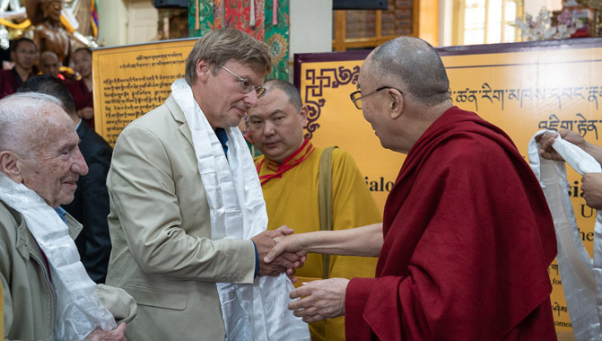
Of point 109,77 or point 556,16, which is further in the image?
point 556,16

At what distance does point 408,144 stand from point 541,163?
0.97 m

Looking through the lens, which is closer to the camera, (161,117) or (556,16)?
(161,117)

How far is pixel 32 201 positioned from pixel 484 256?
1.28m

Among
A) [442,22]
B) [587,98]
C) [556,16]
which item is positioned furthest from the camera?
[442,22]

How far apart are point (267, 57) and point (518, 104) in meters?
1.85

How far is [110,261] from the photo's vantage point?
226 cm

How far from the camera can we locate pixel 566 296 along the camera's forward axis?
2479 millimetres

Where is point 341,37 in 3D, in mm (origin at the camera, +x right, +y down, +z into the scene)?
(715, -2359, 10396)

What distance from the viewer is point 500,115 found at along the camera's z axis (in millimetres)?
3588

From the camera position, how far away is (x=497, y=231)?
1.71 m

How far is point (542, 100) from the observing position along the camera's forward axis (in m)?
3.52

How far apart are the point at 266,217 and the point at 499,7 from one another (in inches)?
368

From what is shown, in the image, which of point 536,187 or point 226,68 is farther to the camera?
point 226,68

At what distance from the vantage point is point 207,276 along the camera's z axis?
2067 mm

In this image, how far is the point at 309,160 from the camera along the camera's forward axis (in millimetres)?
3209

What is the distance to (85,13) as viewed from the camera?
10.7 metres

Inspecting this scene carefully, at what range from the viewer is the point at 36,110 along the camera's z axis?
1699 millimetres

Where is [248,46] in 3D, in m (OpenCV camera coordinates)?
(-0.21, -0.49, 2.32)

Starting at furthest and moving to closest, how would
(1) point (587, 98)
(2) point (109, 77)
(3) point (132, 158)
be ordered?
(2) point (109, 77) > (1) point (587, 98) > (3) point (132, 158)

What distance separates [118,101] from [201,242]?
2625 mm

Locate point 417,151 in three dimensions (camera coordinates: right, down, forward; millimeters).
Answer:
(372, -61, 1864)

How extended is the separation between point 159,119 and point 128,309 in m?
0.71
